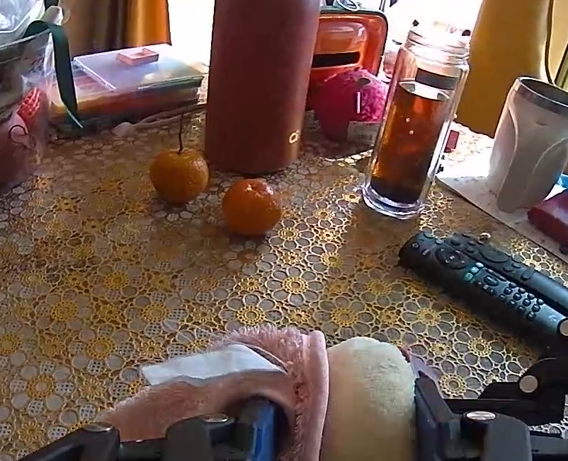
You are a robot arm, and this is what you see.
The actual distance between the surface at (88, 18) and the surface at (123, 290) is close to 1.466 meters.
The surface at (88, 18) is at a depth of 1.537 meters.
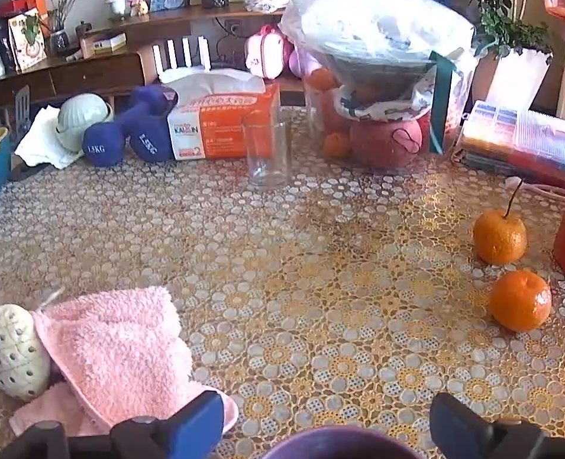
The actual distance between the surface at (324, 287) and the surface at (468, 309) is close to 0.121 meters.
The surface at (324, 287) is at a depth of 0.364 meters.
